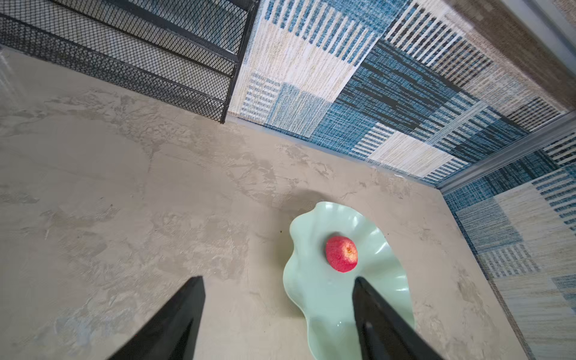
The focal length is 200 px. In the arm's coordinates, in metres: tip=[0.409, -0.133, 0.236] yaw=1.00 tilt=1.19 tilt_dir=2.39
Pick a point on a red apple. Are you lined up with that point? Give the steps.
Red apple: pixel (340, 248)
Where the gripper would land, going straight down: (202, 329)
Offset right in the picture ≈ 0.198 m
Offset up in the picture ≈ 0.104 m
Picture right, in the arm's axes = (cos(yaw), sin(yaw)) = (cos(1.00), sin(1.00)) = (0.540, 0.841)
Picture up, in the arm's axes = (-sin(yaw), cos(yaw)) = (-0.841, 0.540)
Move = offset right × picture right + offset up × picture up = 0.198 × (0.540, 0.841) + 0.104 × (-0.841, 0.540) = (0.019, 0.223) m
Goal = tip + move = (0.409, -0.133) + (0.019, 0.223) = (0.428, 0.090) m
Length of the move = √(0.019² + 0.223²) = 0.224 m
Lined up (within 0.02 m)? 0.224 ≥ 0.02, so no
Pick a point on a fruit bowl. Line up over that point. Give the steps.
Fruit bowl: pixel (319, 288)
Where the gripper would land, going straight down: (202, 329)
Offset right in the picture ≈ 0.175 m
Offset up in the picture ≈ 0.054 m
Picture right, in the arm's axes = (cos(yaw), sin(yaw)) = (cos(1.00), sin(1.00)) = (0.540, 0.841)
Picture up, in the arm's axes = (-sin(yaw), cos(yaw)) = (-0.841, 0.540)
Move = offset right × picture right + offset up × picture up = 0.175 × (0.540, 0.841) + 0.054 × (-0.841, 0.540) = (0.049, 0.176) m
Goal = tip + move = (0.409, -0.133) + (0.049, 0.176) = (0.458, 0.043) m
Length of the move = √(0.049² + 0.176²) = 0.183 m
Already lined up (within 0.02 m)? 0.183 ≥ 0.02, so no
